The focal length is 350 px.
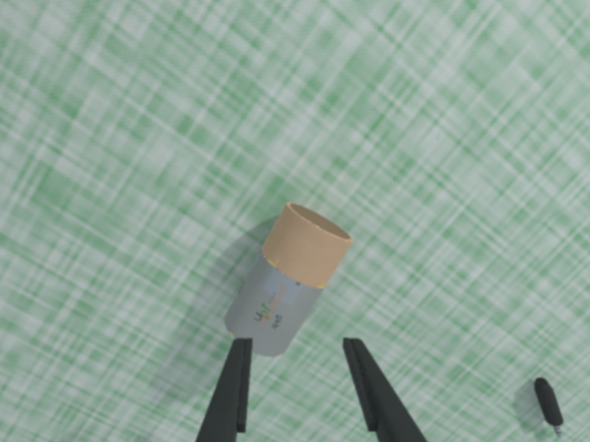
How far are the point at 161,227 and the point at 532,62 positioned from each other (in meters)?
0.181

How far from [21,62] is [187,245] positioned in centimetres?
10.0

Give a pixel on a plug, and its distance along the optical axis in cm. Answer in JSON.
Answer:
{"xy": [549, 404], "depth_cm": 20.1}

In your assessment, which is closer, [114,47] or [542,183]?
[114,47]

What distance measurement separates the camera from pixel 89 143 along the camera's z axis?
14.7 centimetres

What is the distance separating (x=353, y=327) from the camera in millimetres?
185

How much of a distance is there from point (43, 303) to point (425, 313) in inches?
7.66

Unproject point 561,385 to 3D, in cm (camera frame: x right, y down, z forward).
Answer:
(15.6, 9.7, 20.9)

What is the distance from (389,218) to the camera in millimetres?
170

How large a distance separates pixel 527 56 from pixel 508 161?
1.78 inches

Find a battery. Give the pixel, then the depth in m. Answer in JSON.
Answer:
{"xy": [286, 280], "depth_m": 0.138}

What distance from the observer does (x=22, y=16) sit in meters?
0.132

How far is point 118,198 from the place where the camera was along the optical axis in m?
0.154

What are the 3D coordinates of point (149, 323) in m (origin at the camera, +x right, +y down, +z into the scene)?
(-0.075, 0.052, 0.173)

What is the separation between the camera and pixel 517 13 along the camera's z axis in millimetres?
151

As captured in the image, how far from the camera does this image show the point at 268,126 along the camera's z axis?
153 mm

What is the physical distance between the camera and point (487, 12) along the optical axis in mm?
149
